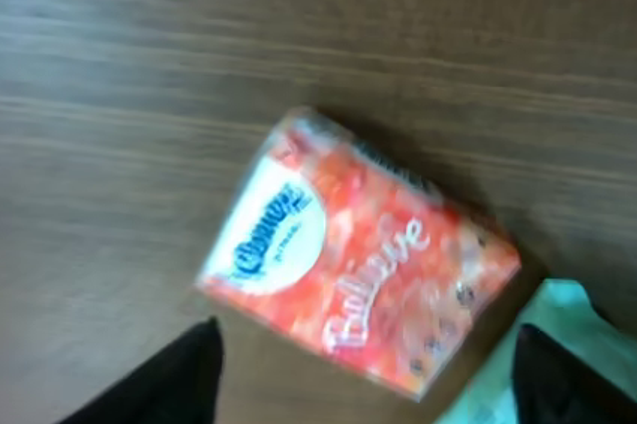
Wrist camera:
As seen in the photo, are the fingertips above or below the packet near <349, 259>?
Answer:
below
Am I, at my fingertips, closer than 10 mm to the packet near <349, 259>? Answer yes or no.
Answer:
no
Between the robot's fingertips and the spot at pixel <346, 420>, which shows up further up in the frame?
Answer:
the robot's fingertips
